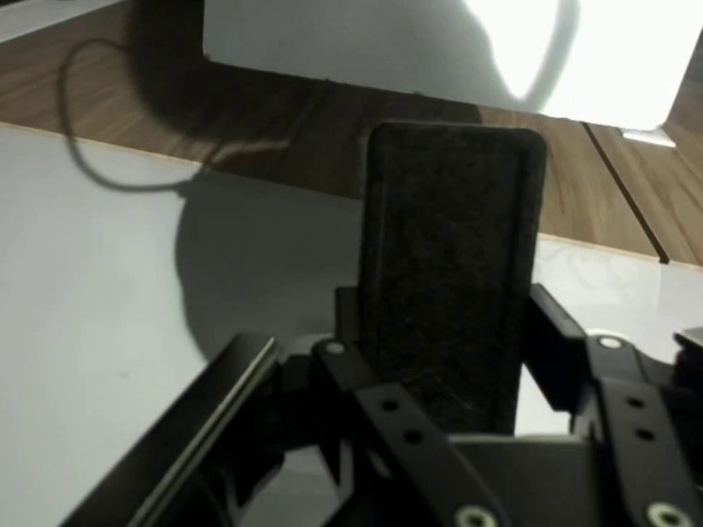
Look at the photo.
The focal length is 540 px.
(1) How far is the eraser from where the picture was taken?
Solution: 6.3 inches
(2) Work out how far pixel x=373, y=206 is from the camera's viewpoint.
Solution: 6.4 inches
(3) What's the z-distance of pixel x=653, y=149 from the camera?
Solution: 32.9 inches
